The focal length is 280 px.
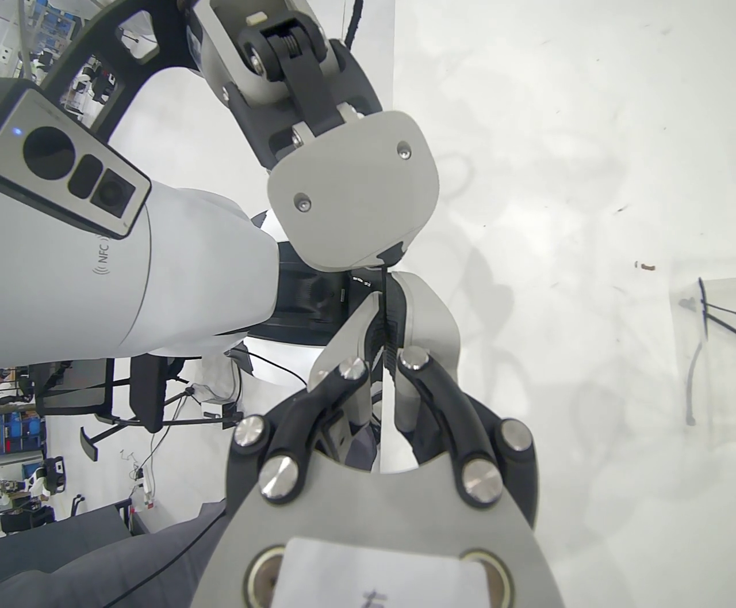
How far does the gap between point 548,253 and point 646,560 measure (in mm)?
218

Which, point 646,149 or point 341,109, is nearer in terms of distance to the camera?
point 341,109

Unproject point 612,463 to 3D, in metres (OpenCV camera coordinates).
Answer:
(0.162, 0.114, 0.176)

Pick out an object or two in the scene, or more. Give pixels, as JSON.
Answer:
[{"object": "zip tie", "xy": [384, 281]}]

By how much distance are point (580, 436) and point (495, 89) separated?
288mm

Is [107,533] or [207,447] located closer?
[207,447]

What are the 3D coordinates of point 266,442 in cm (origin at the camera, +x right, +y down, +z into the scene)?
(-2.7, 3.8, 6.9)

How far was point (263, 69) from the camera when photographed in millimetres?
83

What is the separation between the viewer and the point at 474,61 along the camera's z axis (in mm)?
249

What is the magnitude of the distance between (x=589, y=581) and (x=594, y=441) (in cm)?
10.3

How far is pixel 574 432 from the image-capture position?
7.46 inches

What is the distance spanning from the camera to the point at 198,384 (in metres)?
1.72

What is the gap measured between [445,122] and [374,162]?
0.22m

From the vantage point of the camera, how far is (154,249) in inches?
10.23

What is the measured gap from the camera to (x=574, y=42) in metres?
0.21

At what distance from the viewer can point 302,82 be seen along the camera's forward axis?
0.270ft

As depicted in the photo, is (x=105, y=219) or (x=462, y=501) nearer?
(x=462, y=501)

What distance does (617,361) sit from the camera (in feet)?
0.59
